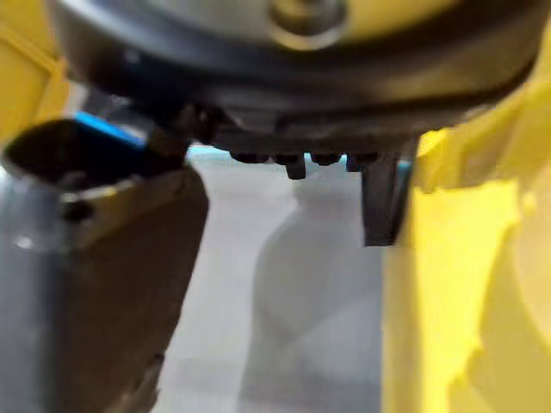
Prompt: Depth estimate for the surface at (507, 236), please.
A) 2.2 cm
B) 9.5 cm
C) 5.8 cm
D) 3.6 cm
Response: B)

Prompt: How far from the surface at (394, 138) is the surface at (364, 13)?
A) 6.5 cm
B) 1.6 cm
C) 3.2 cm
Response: C)

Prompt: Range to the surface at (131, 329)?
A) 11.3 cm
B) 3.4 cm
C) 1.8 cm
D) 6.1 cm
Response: D)

